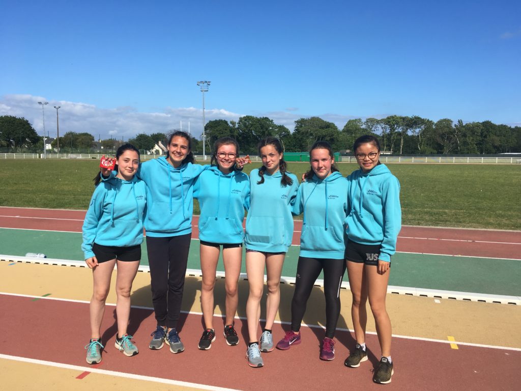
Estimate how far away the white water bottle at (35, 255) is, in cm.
637.5
